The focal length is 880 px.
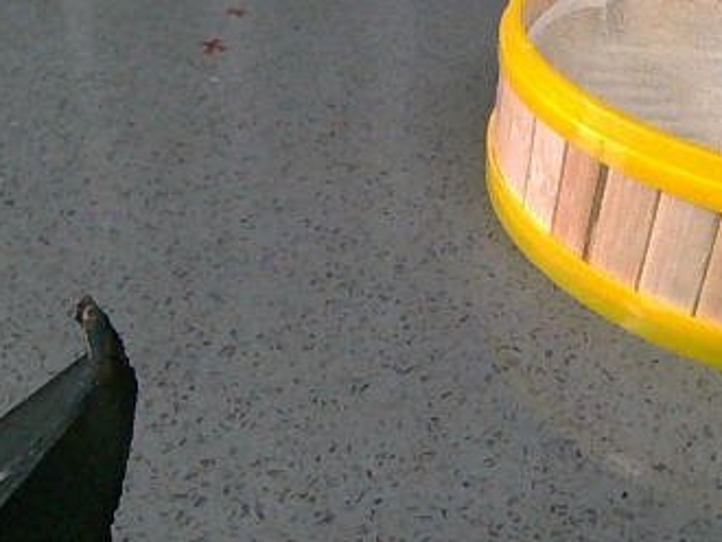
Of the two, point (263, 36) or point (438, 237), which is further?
point (263, 36)

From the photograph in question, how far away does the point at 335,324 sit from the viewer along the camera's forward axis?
0.270 meters

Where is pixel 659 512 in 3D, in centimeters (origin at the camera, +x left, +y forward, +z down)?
(-7.3, 21.5, 5.9)

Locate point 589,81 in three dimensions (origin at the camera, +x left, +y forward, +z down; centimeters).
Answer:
(-9.1, 33.9, -7.5)

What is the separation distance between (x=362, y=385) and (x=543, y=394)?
0.168ft

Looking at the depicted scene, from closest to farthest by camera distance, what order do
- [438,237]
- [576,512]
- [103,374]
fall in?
[103,374] → [576,512] → [438,237]

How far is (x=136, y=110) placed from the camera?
0.382m

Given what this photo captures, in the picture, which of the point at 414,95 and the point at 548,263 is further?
the point at 414,95

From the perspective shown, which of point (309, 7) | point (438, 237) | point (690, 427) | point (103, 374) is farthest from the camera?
point (309, 7)

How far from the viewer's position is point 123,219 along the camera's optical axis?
1.032ft

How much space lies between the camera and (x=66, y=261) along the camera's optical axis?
0.965 ft

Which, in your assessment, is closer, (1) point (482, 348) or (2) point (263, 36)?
(1) point (482, 348)

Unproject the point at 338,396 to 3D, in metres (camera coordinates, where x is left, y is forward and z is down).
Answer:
(0.006, 0.246, 0.034)

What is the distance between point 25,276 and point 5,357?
0.125ft

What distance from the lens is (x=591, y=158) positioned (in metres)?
0.251

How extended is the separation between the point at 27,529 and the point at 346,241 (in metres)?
0.228

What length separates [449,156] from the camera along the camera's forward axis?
0.354m

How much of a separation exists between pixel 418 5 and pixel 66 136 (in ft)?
0.739

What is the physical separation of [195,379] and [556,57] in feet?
0.631

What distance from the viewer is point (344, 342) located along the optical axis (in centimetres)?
26.4

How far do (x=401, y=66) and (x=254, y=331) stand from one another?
0.660 feet

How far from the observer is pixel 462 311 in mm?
276

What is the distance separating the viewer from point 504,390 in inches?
9.77
